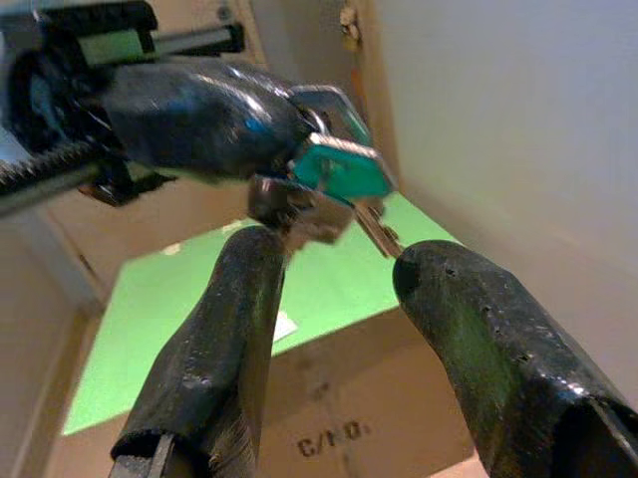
The camera is separated from the keys seen at (x=334, y=178) by 9.6 centimeters.
Seen from the camera, the point at (x=189, y=70) lies at a depth of 9.4 centimeters.
The point at (x=5, y=173) is at a depth of 10.4 centimeters.
The depth gap between the point at (x=127, y=28) and the farther point at (x=342, y=320) is 43.0 centimeters.
The distance from the camera to the point at (x=71, y=141) is 12.3 centimeters.
Comparing how far the point at (x=596, y=80) and the point at (x=303, y=340) are from the camera, the nearer is the point at (x=596, y=80).
distance from the keys seen at (x=334, y=178) to the point at (x=303, y=340) is roughly 47.5 centimeters
